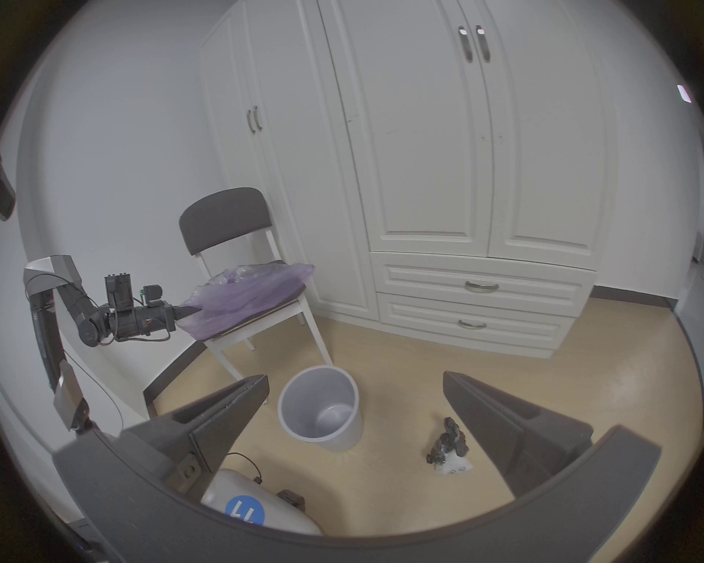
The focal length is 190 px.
depth of the surface at (380, 172) - 0.52 m
distance from camera to the surface at (414, 239) - 0.59 m
depth reading for the surface at (276, 170) - 0.68 m
the surface at (467, 153)–the surface at (276, 170) distance - 0.69 m
the surface at (467, 153) distance from viewpoint - 0.38 m
closer: the surface at (217, 268) or the surface at (398, 164) - the surface at (398, 164)
spatial distance the surface at (398, 164) to the surface at (347, 451) - 0.91 m
the surface at (414, 239)–the surface at (380, 172) distance - 0.24 m
